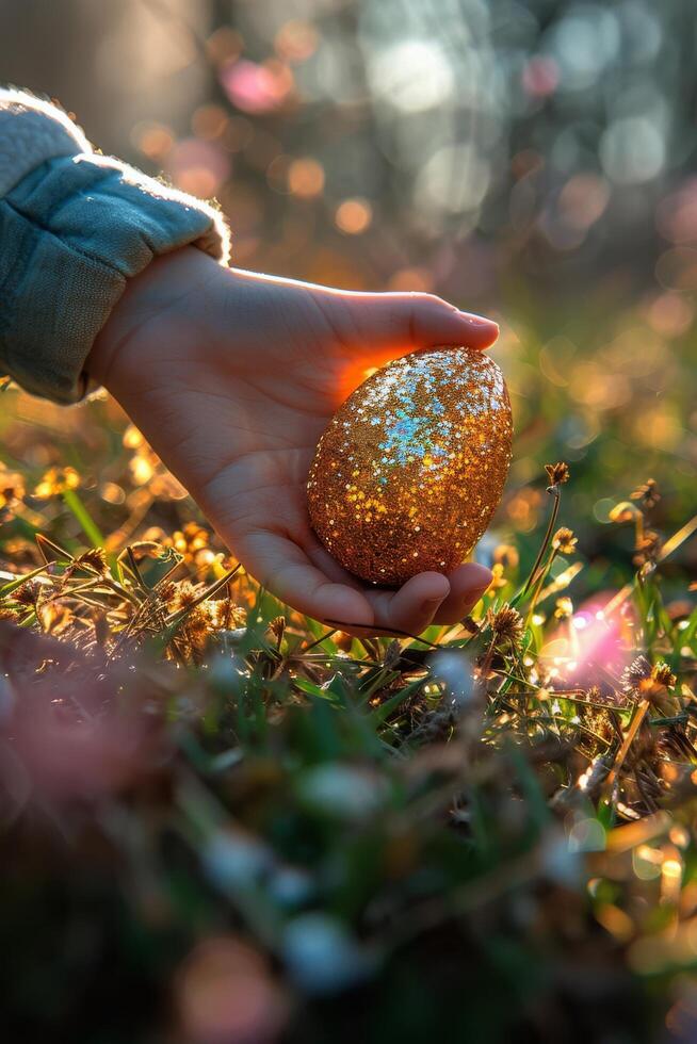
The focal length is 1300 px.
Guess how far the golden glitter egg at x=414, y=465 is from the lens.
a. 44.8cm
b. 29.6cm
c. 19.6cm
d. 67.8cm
b
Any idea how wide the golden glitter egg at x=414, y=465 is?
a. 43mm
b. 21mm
a
